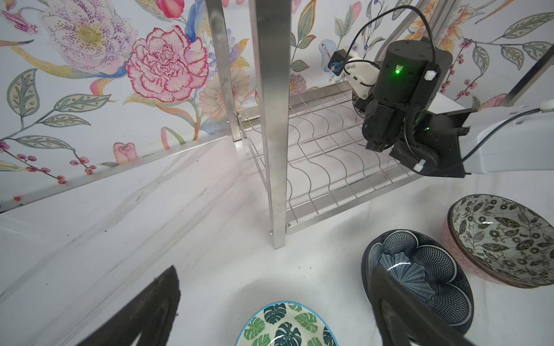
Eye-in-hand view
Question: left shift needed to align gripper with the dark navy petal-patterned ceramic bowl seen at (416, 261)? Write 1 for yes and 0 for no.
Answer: 0

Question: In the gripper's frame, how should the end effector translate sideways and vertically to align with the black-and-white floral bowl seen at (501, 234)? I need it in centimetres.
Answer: 35.3 centimetres right, 13.3 centimetres down

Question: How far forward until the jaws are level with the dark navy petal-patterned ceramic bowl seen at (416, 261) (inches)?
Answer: 5.0 inches

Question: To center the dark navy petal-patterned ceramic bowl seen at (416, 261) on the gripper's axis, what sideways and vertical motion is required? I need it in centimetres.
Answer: 20.5 centimetres right, 14.8 centimetres down

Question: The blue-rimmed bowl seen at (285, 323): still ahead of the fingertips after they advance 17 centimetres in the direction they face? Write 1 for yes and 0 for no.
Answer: 0

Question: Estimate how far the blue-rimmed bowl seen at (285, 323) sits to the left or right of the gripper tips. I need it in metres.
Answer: 0.017 metres right

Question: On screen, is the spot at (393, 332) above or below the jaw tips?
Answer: below

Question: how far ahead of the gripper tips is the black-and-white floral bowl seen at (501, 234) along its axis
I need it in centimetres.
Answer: 15.9 centimetres

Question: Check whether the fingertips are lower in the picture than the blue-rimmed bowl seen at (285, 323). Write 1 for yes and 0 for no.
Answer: 0

